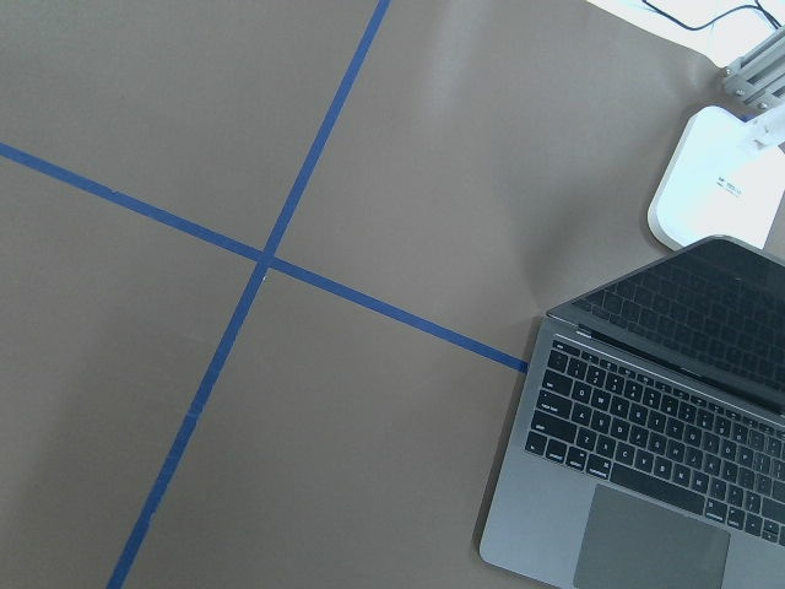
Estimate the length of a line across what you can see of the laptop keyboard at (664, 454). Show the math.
Actual size ≈ 10.1 cm
Opposite edges: (649, 496), (687, 393)
Apparent size = √((687 − 649)² + (496 − 393)²) = 110 px
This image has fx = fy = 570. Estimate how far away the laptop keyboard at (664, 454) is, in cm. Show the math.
Distance from the camera = focal length × actual size / apparent size = 570 × 10.1 / 110 = 52.3 cm
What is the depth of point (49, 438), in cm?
42.0
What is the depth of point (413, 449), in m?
0.471
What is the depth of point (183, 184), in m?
0.478
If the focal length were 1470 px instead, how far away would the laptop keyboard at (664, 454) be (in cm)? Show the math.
Distance from the camera = focal length × actual size / apparent size = 1470 × 10.1 / 110 = 135.0 cm
